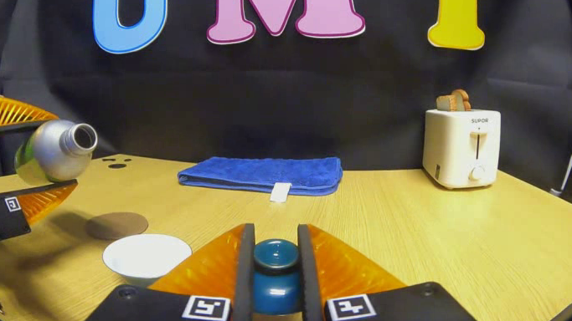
measured depth of the spot at (174, 202)	50 cm.
measured depth of the round brown coaster near (116, 224)	37 cm.
measured depth of the spot at (194, 282)	9 cm.
measured depth of the spot at (150, 140)	79 cm.
measured depth of the spot at (327, 89)	61 cm.
measured depth of the spot at (474, 96)	52 cm.
the spot at (432, 280) distance from lens	23 cm.
